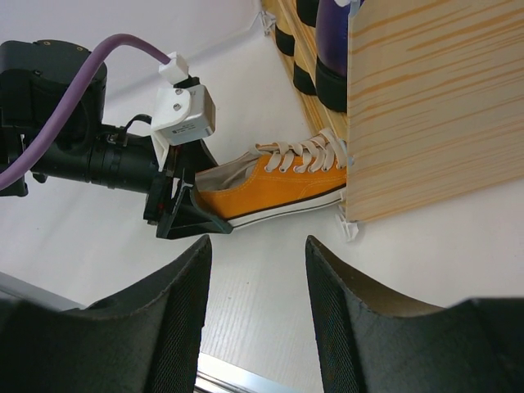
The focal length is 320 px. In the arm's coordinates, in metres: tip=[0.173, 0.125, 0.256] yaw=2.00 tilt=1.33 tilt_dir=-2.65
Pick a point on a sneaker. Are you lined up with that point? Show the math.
Sneaker: at (277, 184)
Going straight down, the gripper lands at: (306, 307)
Error right in the image ≈ -0.017 m
Error up in the image ≈ 0.122 m
Image right, in the arm's axes = (cos(yaw), sin(yaw)) = (cos(2.00), sin(2.00)) = (-0.416, 0.909)
Image up, in the arm's axes = (-sin(yaw), cos(yaw)) = (-0.909, -0.416)
Move = error right × image right + error up × image up = -0.017 × (-0.416, 0.909) + 0.122 × (-0.909, -0.416) = (-0.104, -0.066) m
Target = tip + move = (0.173, 0.125) + (-0.104, -0.066) = (0.069, 0.059) m
Distance to move = √((-0.104)² + (-0.066)²) = 0.123 m
Lined up (within 0.02 m)? 0.123 ≥ 0.02, so no
